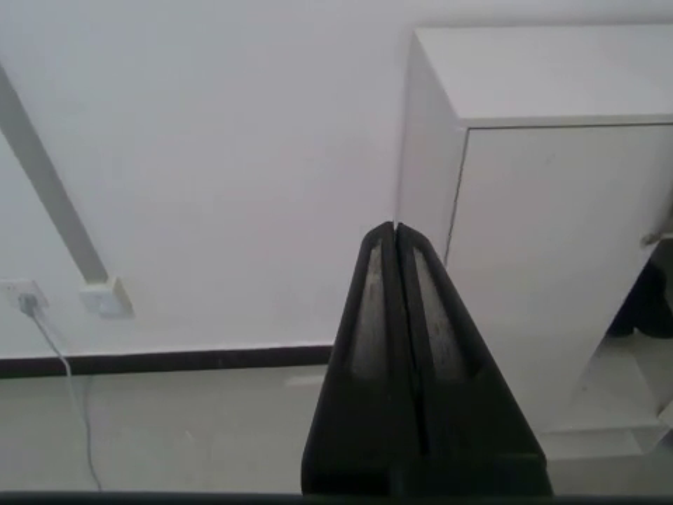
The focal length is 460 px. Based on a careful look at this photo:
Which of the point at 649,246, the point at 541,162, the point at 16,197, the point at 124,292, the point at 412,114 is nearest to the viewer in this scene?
the point at 541,162

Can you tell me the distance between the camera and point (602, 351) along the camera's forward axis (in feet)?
2.878

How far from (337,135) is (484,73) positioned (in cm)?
26.4

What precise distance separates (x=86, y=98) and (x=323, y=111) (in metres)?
0.308

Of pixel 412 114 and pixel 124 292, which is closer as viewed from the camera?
pixel 412 114

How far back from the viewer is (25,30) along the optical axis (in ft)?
1.845

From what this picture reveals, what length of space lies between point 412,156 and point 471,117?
0.773 ft

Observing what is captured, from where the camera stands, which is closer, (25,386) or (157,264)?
(157,264)

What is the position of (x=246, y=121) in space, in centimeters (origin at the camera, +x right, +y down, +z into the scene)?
(-12.3, -18.0, 64.3)

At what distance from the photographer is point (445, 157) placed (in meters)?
0.422

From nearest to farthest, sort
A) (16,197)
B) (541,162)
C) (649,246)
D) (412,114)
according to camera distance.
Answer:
(541,162), (649,246), (412,114), (16,197)

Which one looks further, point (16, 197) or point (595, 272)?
point (16, 197)

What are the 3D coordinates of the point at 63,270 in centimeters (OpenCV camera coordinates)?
(-47.0, 3.1, 81.7)

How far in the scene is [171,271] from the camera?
2.711ft

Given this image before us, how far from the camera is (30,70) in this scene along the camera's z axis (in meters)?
0.593

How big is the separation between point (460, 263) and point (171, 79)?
432 millimetres

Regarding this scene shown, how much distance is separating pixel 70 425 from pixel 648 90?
110.4 cm

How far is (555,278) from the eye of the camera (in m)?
0.492

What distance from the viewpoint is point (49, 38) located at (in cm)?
56.9

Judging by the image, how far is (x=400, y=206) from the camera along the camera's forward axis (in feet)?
2.317

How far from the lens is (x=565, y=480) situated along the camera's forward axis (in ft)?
2.795

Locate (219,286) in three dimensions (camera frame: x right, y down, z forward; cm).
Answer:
(-21.3, 6.3, 85.6)

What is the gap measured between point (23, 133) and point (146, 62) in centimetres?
20.6
